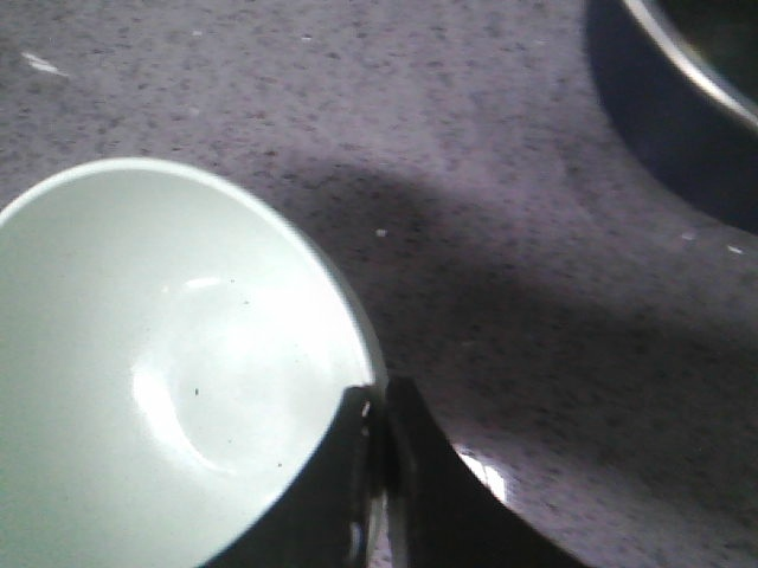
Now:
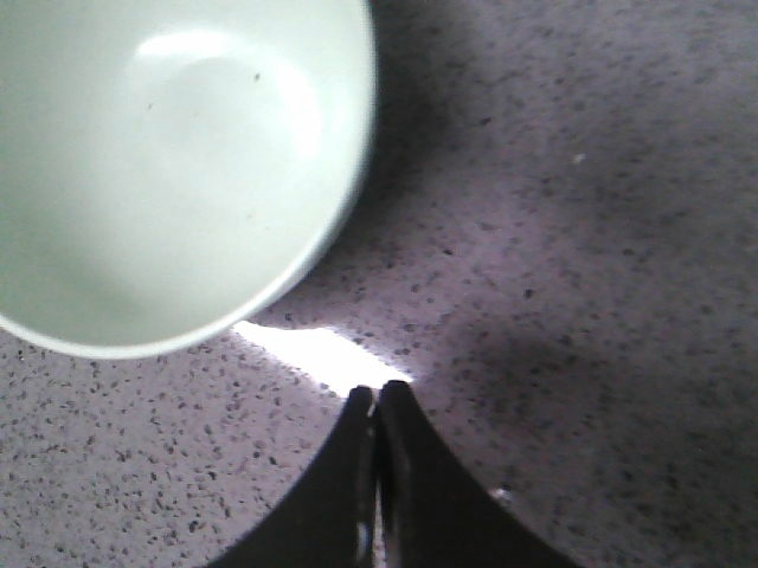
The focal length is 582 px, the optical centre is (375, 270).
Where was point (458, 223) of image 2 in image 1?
hidden
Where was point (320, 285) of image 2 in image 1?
hidden
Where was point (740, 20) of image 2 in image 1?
[465, 121]
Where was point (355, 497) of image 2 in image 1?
on the gripper
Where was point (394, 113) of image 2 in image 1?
hidden
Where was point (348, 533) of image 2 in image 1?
on the gripper
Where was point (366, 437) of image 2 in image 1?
on the gripper
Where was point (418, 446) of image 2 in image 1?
on the gripper
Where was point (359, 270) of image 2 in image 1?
hidden
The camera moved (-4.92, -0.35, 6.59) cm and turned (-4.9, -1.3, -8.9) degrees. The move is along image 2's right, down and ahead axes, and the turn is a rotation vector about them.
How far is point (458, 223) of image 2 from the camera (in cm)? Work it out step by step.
Same point in image 1: hidden, so can't triangulate
Estimated depth: about 17.7 cm
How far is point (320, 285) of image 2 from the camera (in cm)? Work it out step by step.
Same point in image 1: hidden, so can't triangulate
Estimated depth: about 18.5 cm
